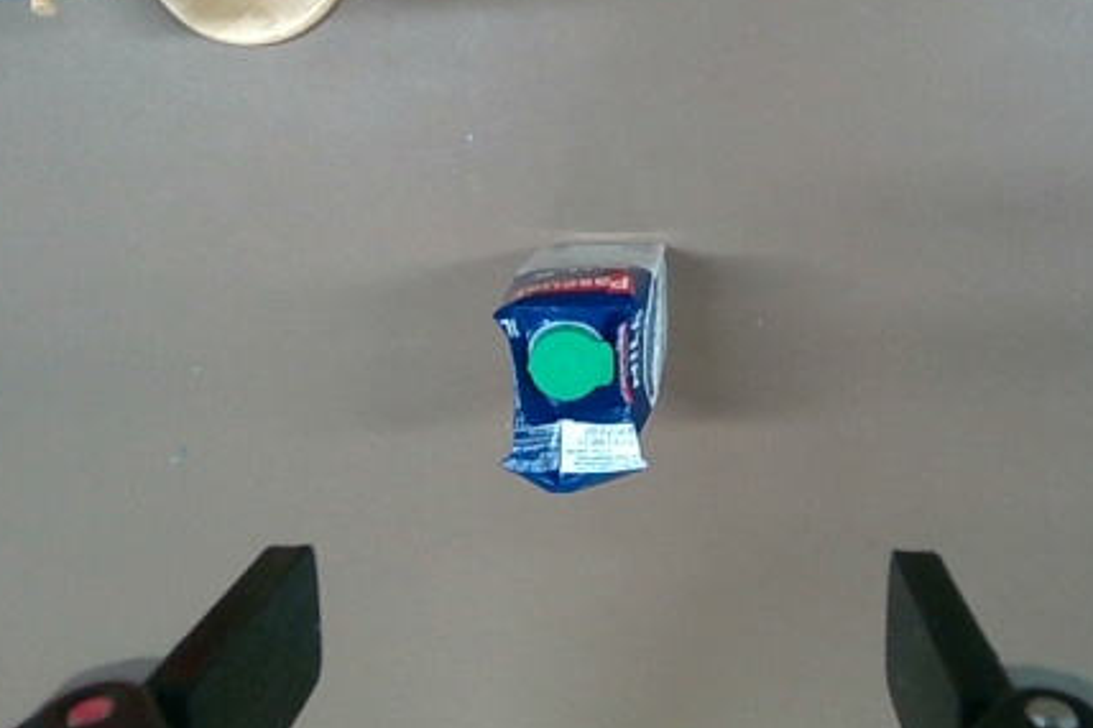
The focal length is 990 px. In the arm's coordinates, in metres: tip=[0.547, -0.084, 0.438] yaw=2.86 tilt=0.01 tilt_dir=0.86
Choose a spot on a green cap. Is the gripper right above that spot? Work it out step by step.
Green cap: at (568, 361)
Spot straight below the gripper: (646, 313)
Error right in the picture ≈ -0.031 m
Error up in the picture ≈ -0.014 m
Picture right, in the arm's axes = (cos(yaw), sin(yaw)) = (cos(2.86), sin(2.86)) = (-0.961, 0.278)
Picture up, in the arm's axes = (-sin(yaw), cos(yaw)) = (-0.278, -0.961)
Move = error right * picture right + error up * picture up = -0.031 * (-0.961, 0.278) + (-0.014) * (-0.278, -0.961) = (0.034, 0.005) m
Goal = tip + move = (0.547, -0.084) + (0.034, 0.005) = (0.581, -0.079) m
Length of the move = sqrt(0.034^2 + 0.005^2) = 0.034 m
Lined up (within 0.02 m)? 0.034 >= 0.02, so no
